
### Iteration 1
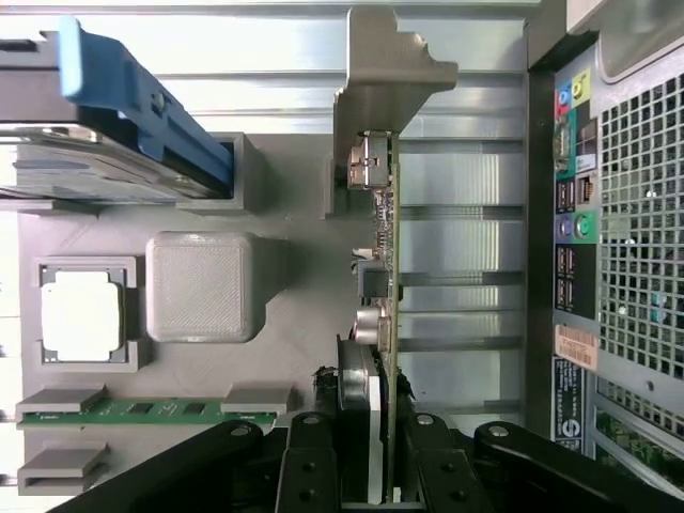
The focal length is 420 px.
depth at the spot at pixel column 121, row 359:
23.3 cm
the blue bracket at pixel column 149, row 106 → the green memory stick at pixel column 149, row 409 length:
18.3 cm
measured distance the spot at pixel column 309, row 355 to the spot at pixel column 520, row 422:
13.4 cm
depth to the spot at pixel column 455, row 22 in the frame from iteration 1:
24.8 cm

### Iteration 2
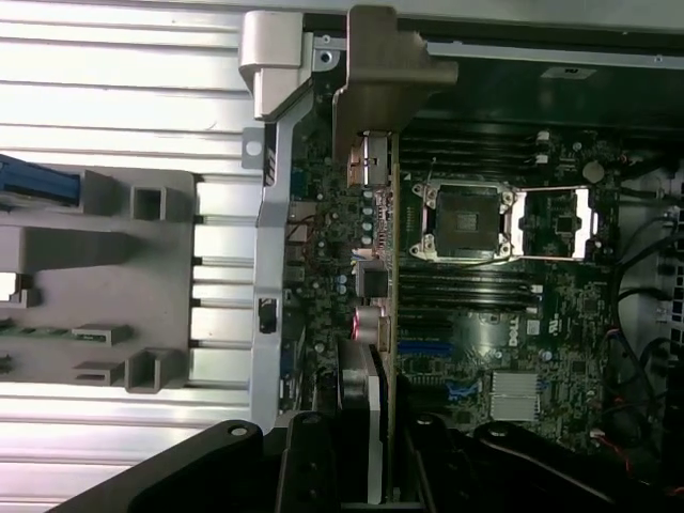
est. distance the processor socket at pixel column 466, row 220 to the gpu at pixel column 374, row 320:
26.5 cm

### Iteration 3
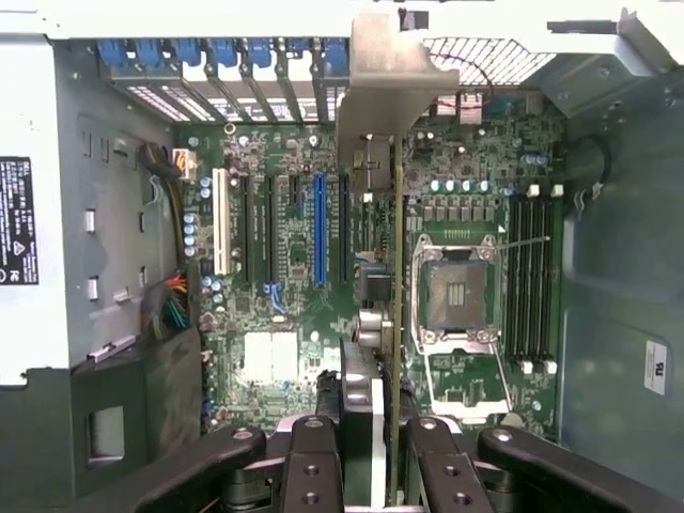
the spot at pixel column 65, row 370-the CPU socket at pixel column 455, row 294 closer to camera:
The spot at pixel column 65, row 370
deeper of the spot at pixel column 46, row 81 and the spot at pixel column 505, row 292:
The spot at pixel column 505, row 292
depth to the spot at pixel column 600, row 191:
30.7 cm

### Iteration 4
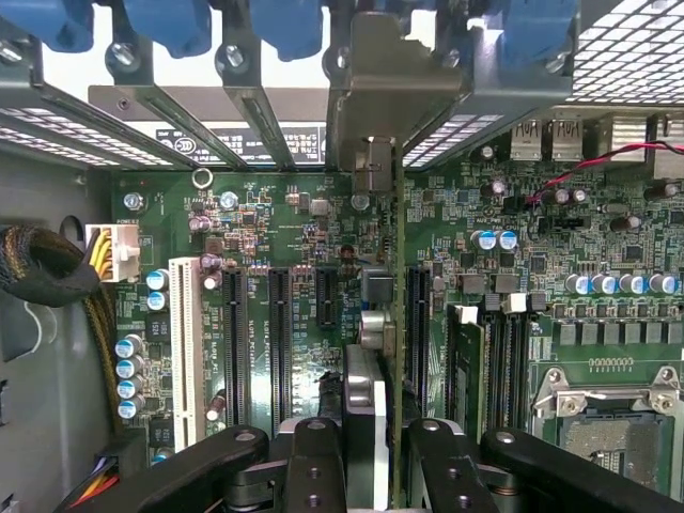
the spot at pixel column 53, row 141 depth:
12.3 cm
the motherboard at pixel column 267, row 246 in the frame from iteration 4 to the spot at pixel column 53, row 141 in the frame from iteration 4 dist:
8.8 cm

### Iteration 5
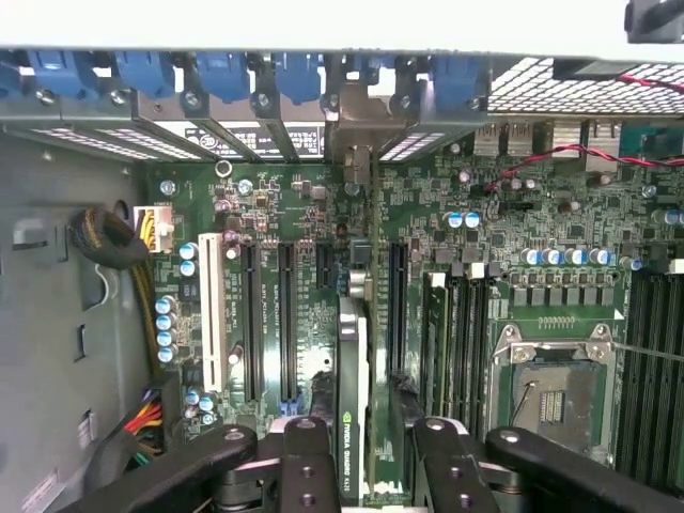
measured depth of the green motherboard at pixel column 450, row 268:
22.2 cm
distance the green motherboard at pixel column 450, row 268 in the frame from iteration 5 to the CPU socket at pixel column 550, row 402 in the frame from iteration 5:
10.8 cm
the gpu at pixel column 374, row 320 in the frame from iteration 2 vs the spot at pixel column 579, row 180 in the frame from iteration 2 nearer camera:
The gpu at pixel column 374, row 320 in the frame from iteration 2
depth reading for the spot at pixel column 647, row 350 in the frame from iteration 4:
19.9 cm
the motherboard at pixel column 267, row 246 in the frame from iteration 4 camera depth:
18.8 cm
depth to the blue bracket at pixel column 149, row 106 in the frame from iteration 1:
11.4 cm
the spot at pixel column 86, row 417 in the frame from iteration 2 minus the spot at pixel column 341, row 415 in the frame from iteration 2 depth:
28.8 cm
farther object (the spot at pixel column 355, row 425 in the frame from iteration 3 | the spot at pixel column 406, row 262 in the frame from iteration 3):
The spot at pixel column 406, row 262 in the frame from iteration 3
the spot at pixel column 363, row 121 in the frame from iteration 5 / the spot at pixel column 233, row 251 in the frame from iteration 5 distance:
12.2 cm
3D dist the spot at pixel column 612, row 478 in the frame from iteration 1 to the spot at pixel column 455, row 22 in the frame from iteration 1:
24.8 cm
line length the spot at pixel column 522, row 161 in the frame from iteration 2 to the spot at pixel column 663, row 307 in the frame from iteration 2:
20.1 cm
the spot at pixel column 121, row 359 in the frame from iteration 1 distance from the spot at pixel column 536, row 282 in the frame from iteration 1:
23.7 cm
